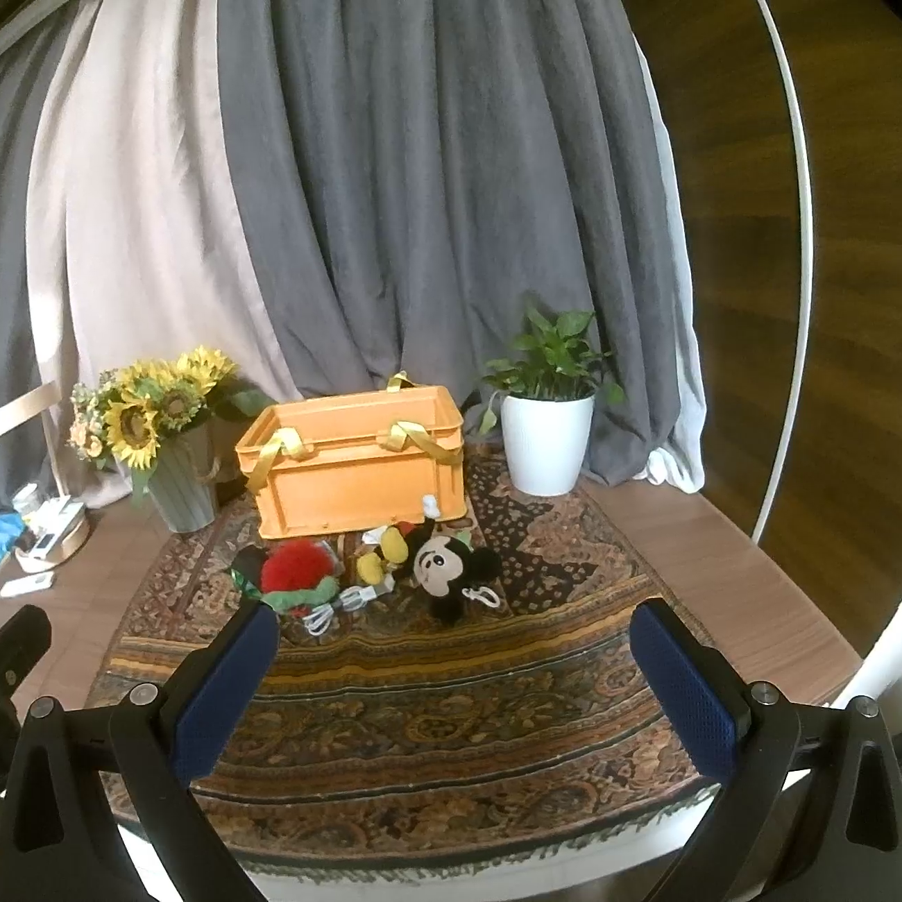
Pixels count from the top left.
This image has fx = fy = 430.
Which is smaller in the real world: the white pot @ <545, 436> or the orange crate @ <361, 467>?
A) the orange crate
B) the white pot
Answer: B
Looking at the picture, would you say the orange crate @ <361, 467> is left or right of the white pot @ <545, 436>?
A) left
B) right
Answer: A
